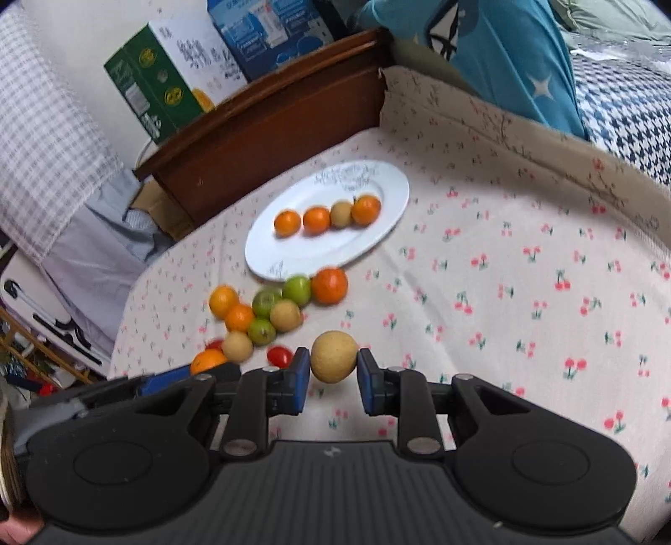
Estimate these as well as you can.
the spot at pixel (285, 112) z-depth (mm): 445
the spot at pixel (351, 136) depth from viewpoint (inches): 19.2
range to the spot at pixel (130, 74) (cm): 33.8
